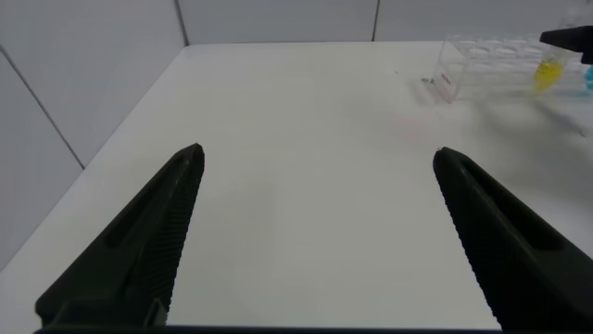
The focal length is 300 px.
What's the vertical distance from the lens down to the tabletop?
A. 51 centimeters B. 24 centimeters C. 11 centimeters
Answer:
B
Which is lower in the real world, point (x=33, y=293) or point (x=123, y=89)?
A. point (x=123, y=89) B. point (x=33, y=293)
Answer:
B
